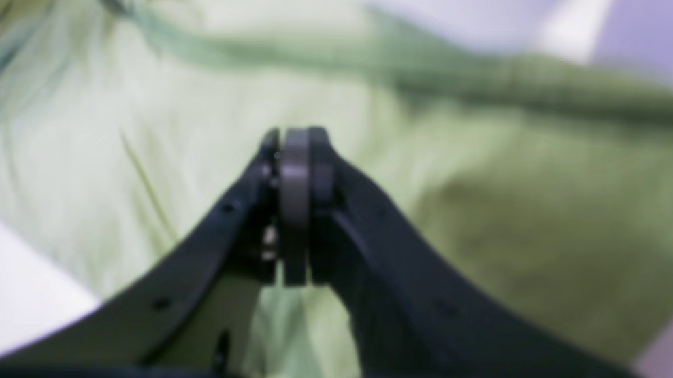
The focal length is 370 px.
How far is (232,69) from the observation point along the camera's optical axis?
8.07 inches

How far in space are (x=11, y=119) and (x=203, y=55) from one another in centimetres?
14.5

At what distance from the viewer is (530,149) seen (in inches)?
6.74

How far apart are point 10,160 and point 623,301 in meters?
0.337

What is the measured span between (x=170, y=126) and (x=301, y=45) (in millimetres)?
88

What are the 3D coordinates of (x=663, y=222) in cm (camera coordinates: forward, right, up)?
(16.0, 12.9, -1.3)

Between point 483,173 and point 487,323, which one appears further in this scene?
point 483,173

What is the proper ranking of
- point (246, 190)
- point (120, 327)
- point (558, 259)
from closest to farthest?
point (120, 327) → point (246, 190) → point (558, 259)

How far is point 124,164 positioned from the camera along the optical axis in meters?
0.208

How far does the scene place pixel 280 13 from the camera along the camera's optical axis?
0.205 metres

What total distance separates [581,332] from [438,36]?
0.468 feet

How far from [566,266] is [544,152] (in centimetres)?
4.8

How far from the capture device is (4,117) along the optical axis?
23.0cm

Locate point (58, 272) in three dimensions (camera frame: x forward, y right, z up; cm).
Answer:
(20.5, -16.2, -4.9)

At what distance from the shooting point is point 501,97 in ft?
0.580

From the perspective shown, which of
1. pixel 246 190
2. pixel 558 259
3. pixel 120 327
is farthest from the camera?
pixel 558 259

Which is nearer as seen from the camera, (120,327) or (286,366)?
(120,327)

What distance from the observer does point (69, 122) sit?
220mm

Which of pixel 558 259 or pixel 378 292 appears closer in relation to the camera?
pixel 378 292

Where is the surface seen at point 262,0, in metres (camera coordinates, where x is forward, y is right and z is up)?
(0.208, -0.043, 0.109)

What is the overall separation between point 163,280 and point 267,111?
147mm

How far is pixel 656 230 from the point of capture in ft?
0.524

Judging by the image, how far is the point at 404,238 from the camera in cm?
7.5
